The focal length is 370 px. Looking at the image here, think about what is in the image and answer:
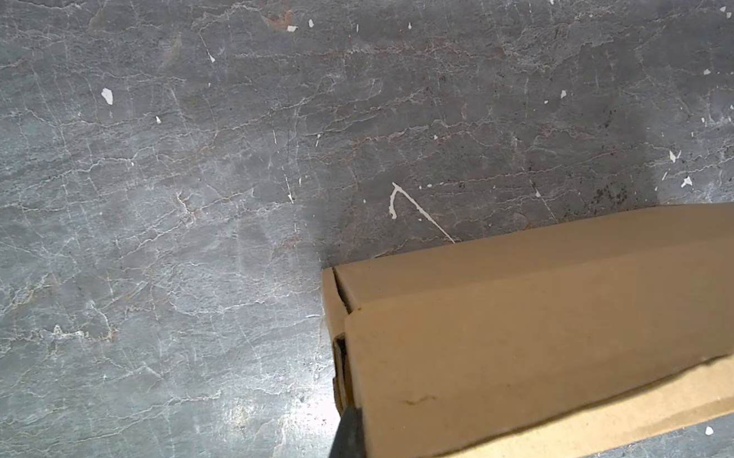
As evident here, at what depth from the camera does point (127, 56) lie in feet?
0.813

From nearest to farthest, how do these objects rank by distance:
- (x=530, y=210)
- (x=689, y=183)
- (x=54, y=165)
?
(x=54, y=165), (x=530, y=210), (x=689, y=183)

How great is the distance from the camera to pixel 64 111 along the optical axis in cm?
24.4

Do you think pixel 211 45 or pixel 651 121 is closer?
pixel 211 45

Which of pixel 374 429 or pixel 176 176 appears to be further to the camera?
pixel 176 176

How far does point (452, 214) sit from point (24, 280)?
29.4 centimetres

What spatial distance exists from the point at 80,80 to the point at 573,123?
1.178 ft

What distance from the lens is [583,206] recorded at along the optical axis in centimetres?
30.2

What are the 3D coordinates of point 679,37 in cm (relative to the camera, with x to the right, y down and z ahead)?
(26.5, -15.2, 31.0)

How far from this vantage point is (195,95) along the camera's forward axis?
0.255 m

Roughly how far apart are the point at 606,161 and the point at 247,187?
284 millimetres

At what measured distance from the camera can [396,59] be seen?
27.4 centimetres

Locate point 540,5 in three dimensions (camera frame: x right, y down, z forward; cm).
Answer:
(13.7, -16.6, 29.0)

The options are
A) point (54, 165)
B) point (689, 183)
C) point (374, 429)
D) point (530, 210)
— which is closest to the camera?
point (374, 429)

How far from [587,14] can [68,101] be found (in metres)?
0.387

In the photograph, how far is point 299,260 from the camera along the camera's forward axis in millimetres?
270

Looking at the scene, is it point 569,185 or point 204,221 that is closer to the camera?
point 204,221

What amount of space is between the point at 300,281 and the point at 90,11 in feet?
0.714

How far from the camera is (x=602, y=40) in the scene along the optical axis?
0.299m

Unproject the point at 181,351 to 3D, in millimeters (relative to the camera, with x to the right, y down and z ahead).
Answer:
(-128, 78, 260)

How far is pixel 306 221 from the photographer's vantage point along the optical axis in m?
0.269

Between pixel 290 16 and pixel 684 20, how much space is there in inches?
12.93

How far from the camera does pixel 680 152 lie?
0.314m
